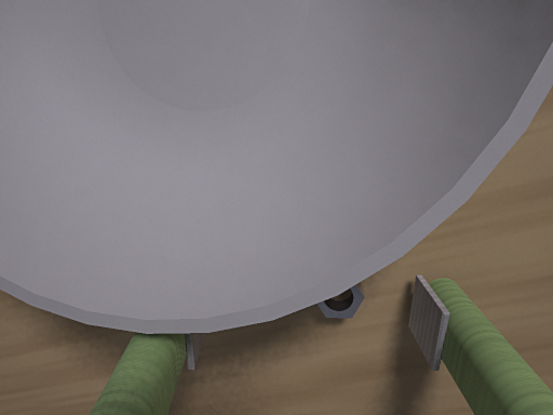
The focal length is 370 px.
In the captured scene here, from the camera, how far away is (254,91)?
0.10 m

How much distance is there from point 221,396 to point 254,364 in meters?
0.02

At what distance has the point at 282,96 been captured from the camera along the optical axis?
0.328ft

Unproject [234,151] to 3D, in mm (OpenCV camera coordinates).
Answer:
(-12, -16, 104)

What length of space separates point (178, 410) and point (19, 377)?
0.07 metres

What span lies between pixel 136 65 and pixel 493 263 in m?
0.12

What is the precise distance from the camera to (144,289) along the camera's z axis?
0.08 meters

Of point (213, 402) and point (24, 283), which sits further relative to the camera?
point (213, 402)

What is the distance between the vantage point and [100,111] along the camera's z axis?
0.11m

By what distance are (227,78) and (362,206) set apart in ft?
0.18

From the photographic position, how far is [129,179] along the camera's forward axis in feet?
0.34

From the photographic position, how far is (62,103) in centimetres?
10.6

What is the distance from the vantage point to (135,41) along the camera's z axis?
105 millimetres

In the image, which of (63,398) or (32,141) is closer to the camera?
(32,141)

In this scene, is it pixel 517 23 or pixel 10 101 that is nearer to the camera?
pixel 517 23

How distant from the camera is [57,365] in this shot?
5.42 inches

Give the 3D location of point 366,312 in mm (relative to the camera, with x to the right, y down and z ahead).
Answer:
(27, 32, 112)
